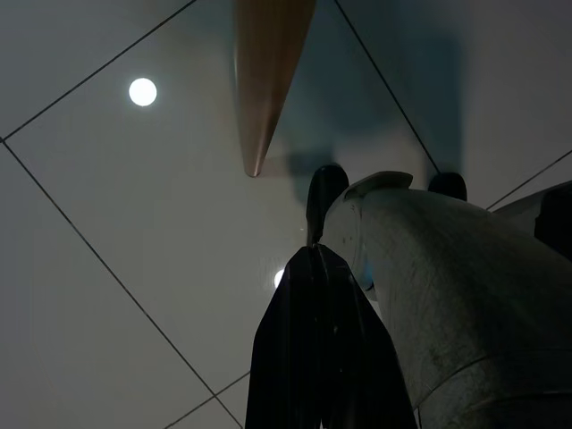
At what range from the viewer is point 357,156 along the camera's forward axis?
0.608 m

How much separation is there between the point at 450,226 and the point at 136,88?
559 mm

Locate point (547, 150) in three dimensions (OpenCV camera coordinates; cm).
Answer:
(43.7, -10.7, 61.5)

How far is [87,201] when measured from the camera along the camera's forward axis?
0.613 metres

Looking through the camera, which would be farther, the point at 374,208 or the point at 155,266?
the point at 155,266

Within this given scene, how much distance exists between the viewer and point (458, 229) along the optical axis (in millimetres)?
162

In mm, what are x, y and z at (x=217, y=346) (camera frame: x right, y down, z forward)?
(-134, 245, 672)

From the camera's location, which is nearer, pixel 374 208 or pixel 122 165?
pixel 374 208

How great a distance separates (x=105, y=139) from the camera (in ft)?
1.947

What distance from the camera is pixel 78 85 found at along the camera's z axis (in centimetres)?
57.7

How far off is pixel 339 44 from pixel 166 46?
0.268 m

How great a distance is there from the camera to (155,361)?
0.675m

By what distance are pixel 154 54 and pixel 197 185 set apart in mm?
213

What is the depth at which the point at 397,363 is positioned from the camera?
0.074 meters

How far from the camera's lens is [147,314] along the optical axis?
25.84 inches

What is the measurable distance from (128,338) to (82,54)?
1.603ft

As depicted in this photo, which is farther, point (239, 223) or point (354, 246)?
point (239, 223)
